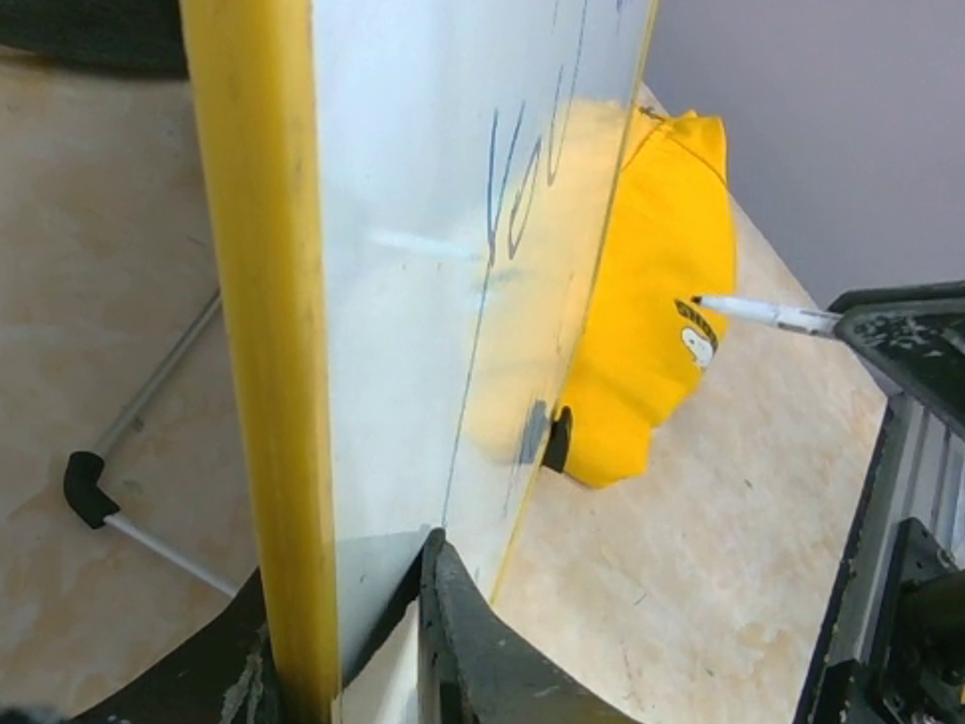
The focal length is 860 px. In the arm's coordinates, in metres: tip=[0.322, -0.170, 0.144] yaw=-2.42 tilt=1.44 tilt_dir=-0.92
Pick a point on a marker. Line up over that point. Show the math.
Marker: at (792, 319)
Going straight down, the gripper lands at: (358, 565)
Error right in the picture ≈ 0.211 m
Error up in the picture ≈ 0.162 m
Picture right, in the arm's axes = (cos(yaw), sin(yaw)) = (cos(-2.42), sin(-2.42)) = (-0.751, -0.661)
Picture up, in the arm's axes = (-sin(yaw), cos(yaw)) = (0.661, -0.751)
Move = error right · picture right + error up · picture up = 0.211 · (-0.751, -0.661) + 0.162 · (0.661, -0.751) = (-0.051, -0.261) m
New position = tip + move = (0.322, -0.170) + (-0.051, -0.261) = (0.271, -0.431) m
Length of the move = √((-0.051)² + (-0.261)²) = 0.266 m
Lined up to begin with (within 0.02 m)? 0.266 ≥ 0.02, so no
